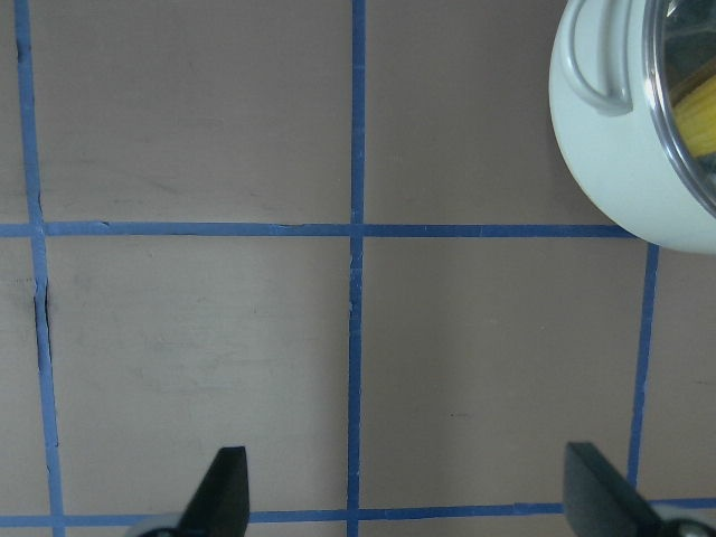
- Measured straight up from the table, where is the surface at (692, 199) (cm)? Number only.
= 13.2
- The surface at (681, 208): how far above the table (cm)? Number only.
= 12.2
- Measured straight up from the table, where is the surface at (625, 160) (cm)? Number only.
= 10.7
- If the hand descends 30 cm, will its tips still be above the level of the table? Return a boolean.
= false
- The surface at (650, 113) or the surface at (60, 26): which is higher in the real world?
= surface at (650, 113)
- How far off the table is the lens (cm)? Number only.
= 40.3
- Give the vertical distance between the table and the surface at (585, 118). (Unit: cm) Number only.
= 8.8
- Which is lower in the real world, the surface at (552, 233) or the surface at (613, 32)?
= surface at (552, 233)
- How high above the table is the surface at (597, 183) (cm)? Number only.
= 7.5
